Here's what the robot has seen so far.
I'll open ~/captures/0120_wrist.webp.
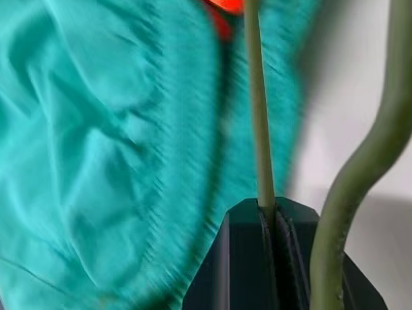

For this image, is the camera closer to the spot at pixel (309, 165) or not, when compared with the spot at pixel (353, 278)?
nope

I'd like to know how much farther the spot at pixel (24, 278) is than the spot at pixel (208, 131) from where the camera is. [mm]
64

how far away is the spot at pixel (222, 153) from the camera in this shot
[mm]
116

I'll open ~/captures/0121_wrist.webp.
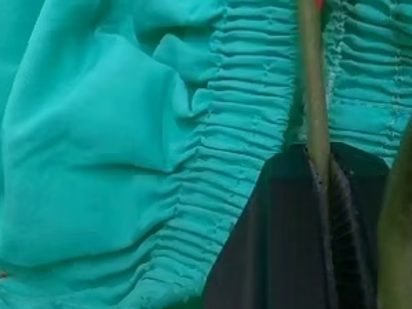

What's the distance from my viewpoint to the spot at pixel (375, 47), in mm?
99

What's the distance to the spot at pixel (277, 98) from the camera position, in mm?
104

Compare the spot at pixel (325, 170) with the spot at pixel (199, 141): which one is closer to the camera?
spot at pixel (325, 170)

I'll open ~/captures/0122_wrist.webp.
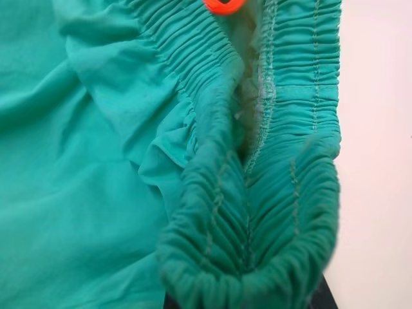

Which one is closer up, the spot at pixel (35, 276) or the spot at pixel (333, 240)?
spot at pixel (333, 240)

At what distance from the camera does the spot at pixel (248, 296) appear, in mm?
79

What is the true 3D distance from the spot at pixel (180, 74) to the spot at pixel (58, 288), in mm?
136

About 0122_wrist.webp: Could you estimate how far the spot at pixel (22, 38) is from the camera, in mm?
140

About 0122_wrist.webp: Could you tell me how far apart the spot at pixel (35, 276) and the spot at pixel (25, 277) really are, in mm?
7

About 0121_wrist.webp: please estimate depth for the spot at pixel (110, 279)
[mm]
110

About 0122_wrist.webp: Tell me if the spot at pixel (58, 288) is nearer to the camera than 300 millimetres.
yep

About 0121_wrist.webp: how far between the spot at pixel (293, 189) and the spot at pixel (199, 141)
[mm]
35

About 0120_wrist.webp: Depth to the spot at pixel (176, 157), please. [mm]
118

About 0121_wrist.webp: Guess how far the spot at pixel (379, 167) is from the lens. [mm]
77

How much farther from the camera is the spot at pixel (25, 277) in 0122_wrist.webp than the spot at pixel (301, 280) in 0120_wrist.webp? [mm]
85

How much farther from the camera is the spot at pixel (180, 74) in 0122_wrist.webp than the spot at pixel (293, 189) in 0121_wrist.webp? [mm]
30

